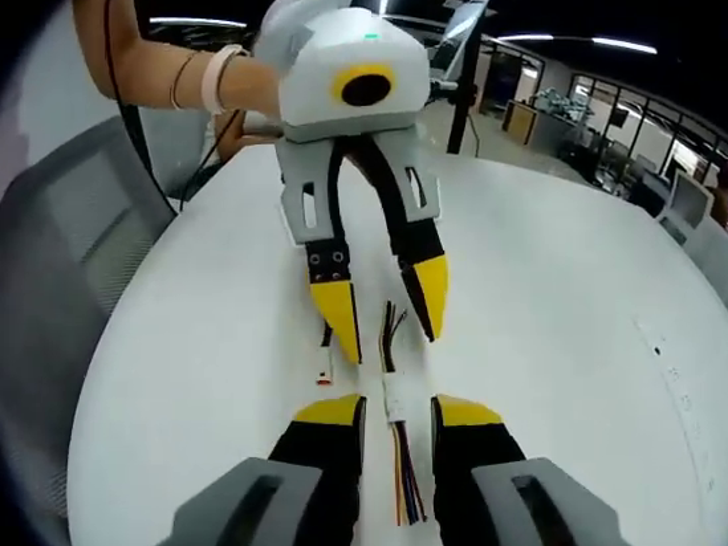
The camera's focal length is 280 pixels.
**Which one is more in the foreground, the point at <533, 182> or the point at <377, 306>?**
the point at <377, 306>

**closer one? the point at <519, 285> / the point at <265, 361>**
the point at <265, 361>

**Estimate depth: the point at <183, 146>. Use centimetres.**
roughly 68.5 cm

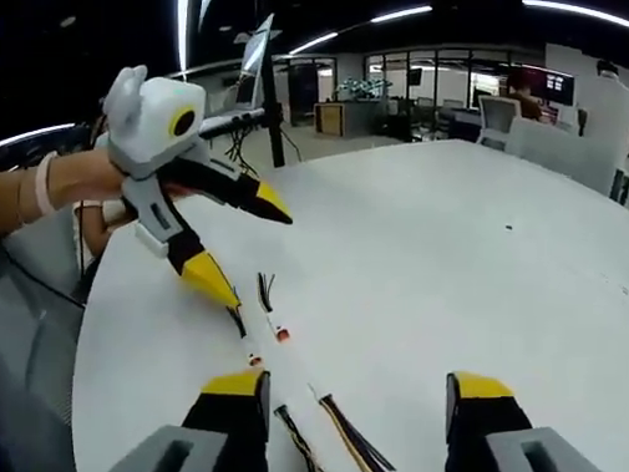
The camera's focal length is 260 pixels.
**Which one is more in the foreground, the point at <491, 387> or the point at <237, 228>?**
the point at <491, 387>

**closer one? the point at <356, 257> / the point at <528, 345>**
the point at <528, 345>

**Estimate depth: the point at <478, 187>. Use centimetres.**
roughly 44.1 cm

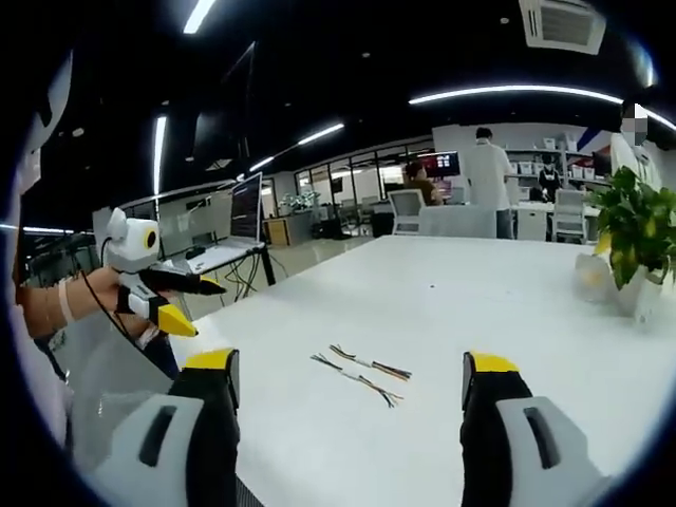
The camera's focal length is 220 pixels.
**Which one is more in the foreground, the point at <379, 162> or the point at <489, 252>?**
the point at <489, 252>

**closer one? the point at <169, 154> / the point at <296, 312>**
the point at <296, 312>

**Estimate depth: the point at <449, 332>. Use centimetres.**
roughly 37.0 cm

